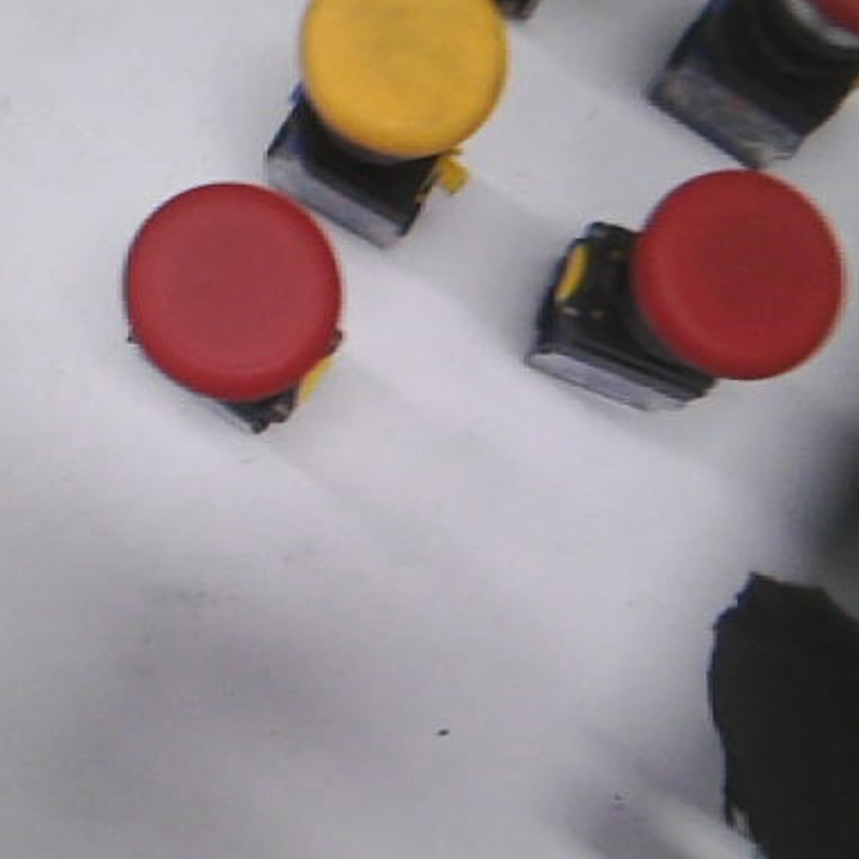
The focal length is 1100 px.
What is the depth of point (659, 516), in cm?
26.7
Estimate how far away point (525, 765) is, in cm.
25.8
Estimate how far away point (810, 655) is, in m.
0.089
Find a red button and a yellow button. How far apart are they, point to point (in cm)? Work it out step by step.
Red button: at (230, 277), depth ≈ 18.9 cm
Yellow button: at (401, 41), depth ≈ 19.7 cm
Gap in the image plane ≈ 5.2 cm
Depth gap = 19.7 - 18.9 = 0.8 cm
Straight-line distance = sqrt(gap in the image plane^2 + depth gap^2) = sqrt(5.2^2 + 0.8^2) = 5.3 cm
